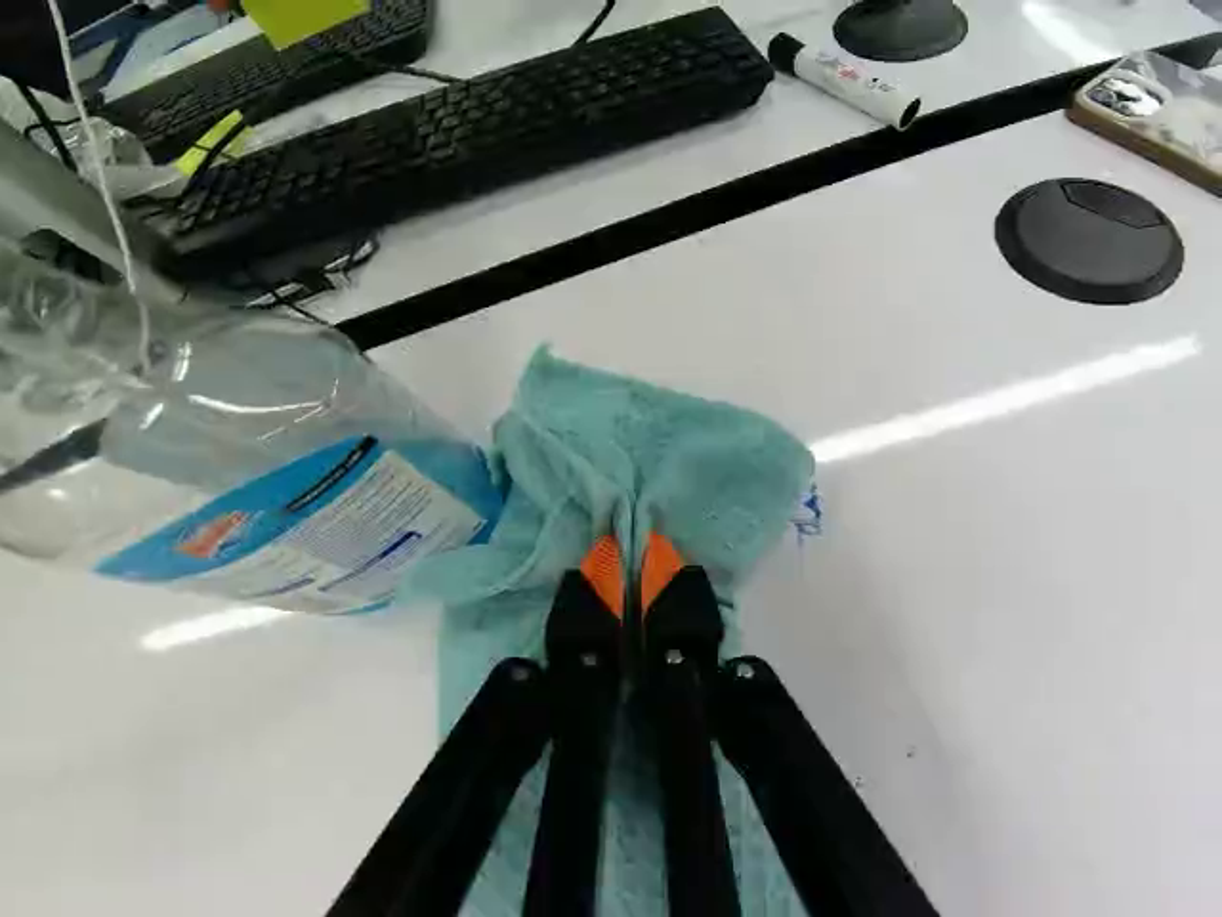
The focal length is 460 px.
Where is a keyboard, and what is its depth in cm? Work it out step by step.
Pixel: (478, 138)
Endpoints: (170, 233), (756, 48)
Apparent size = sqrt((756 - 170)**2 + (233 - 48)**2) = 615 px
Real size ~ 43.6 cm
Distance = focal length * real size / apparent size = 460 * 43.6 / 615 = 32.6 cm
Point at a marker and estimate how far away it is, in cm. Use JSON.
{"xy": [844, 81], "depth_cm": 28.7}
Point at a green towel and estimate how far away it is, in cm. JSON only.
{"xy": [659, 455], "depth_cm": 16.2}
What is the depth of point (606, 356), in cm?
26.4
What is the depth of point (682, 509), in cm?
16.0
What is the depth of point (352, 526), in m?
0.158
